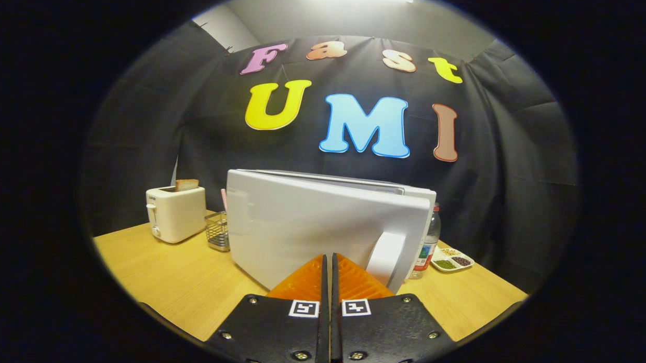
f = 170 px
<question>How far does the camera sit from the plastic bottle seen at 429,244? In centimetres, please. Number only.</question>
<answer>29.1</answer>
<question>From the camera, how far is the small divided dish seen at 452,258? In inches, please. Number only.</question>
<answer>14.0</answer>
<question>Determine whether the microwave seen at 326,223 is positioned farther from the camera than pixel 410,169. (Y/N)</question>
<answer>N</answer>
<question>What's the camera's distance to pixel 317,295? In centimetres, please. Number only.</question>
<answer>7.7</answer>
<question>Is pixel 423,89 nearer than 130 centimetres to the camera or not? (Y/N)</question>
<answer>Y</answer>
